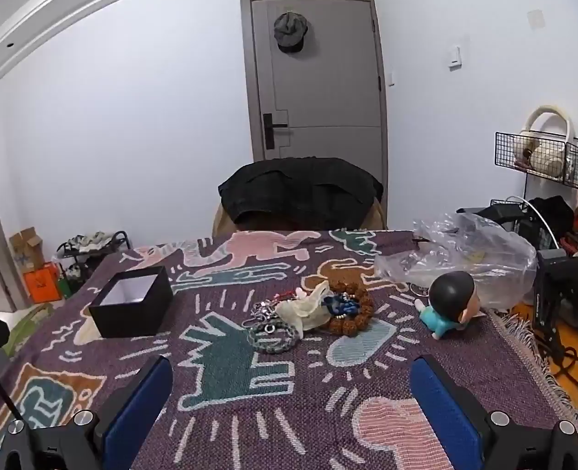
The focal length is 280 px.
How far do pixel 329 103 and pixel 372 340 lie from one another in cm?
169.2

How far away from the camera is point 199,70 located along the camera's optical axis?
156.0 cm

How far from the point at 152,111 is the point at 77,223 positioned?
1.087 meters

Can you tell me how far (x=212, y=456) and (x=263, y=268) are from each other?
374 millimetres

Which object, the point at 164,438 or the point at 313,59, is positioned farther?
the point at 313,59

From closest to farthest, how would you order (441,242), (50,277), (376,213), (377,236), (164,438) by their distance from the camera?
(164,438), (441,242), (377,236), (376,213), (50,277)

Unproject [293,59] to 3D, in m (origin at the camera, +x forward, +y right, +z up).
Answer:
(1.570, 0.024, 1.139)

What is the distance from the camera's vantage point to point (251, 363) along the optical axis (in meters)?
0.306

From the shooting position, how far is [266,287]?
1.553ft

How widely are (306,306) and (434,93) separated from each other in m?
1.255

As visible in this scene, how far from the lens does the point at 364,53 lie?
1.565 metres

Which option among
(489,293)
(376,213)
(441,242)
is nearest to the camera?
(489,293)

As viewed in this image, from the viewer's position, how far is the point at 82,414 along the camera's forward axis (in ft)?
0.183

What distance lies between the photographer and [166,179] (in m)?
1.792

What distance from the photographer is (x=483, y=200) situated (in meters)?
0.868

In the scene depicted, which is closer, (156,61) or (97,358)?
(97,358)

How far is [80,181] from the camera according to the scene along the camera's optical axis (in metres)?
1.716

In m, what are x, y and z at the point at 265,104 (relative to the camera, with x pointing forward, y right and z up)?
(1.670, -0.147, 0.840)

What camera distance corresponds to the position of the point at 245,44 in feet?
4.970

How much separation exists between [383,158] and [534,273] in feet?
5.591

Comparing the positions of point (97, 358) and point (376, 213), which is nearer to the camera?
point (97, 358)

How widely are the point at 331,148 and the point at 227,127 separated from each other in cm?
68.2

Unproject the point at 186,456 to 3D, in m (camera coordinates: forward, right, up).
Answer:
(0.186, -0.096, -0.197)
